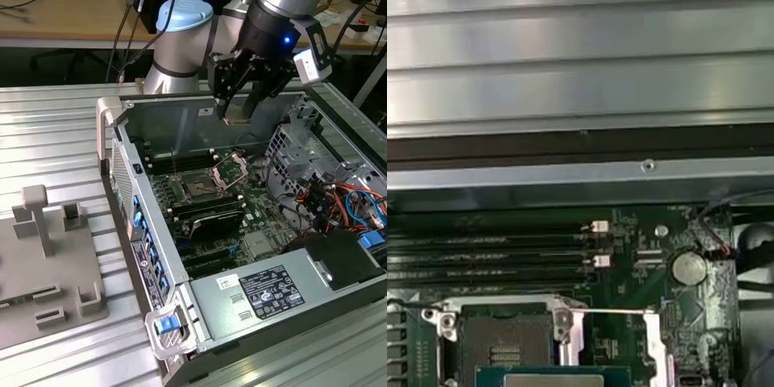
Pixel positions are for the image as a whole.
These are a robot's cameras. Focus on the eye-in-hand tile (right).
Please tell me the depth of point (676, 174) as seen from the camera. 19.4 cm.
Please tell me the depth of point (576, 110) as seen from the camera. 37.2 cm.
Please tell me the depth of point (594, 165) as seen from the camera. 19.1 cm.
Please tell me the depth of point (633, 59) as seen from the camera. 38.1 cm.
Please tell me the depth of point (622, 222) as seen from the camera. 34.1 cm.
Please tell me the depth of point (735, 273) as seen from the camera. 34.4 cm.
